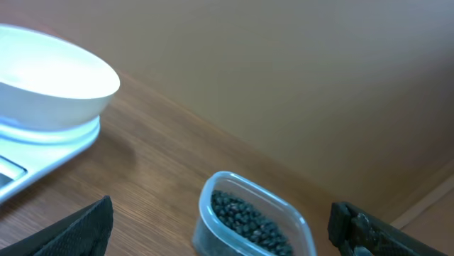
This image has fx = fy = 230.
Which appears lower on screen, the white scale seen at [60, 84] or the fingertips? the fingertips
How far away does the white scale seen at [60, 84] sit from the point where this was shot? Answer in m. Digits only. 0.350
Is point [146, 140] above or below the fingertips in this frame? above
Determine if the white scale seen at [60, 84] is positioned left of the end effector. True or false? true
